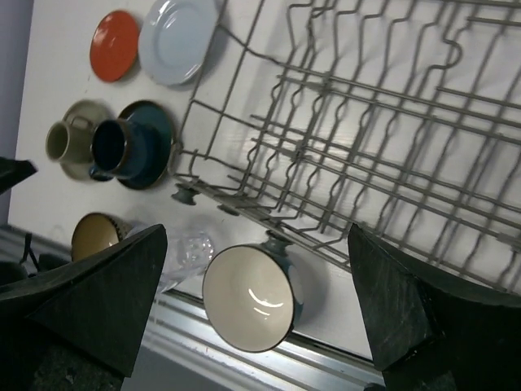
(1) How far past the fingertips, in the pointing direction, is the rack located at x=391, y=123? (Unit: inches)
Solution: About 7.5in
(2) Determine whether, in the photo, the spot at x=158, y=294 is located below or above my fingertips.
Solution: Below
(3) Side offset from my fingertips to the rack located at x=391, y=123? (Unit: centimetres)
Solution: Right: 13.4cm
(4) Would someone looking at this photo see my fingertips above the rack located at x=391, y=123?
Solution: No
